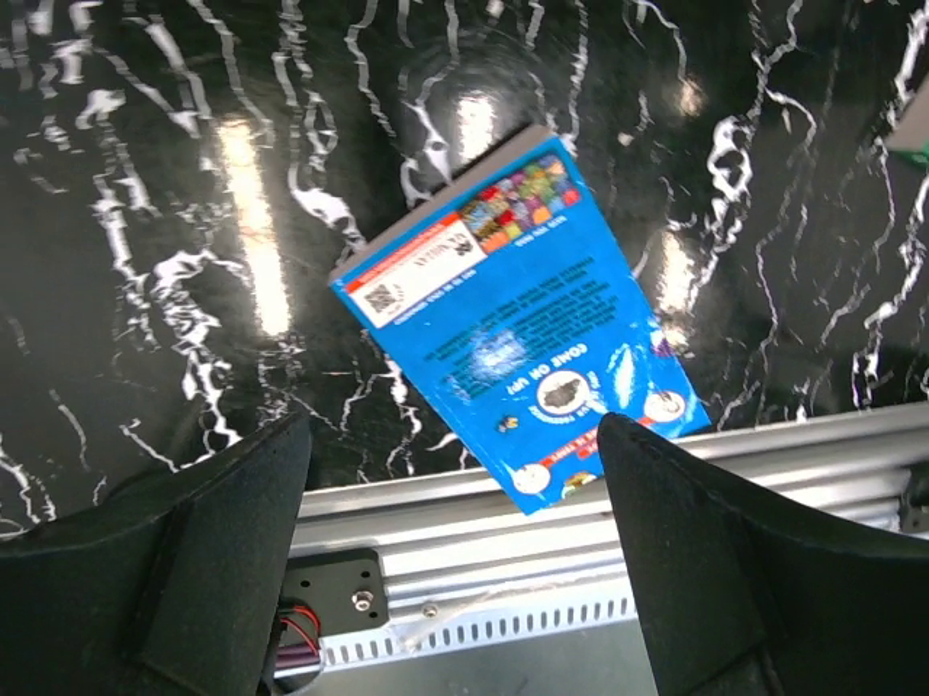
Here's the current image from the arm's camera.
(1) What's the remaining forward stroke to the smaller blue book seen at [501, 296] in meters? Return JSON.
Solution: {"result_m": 0.13}
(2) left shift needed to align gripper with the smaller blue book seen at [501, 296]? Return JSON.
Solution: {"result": false}
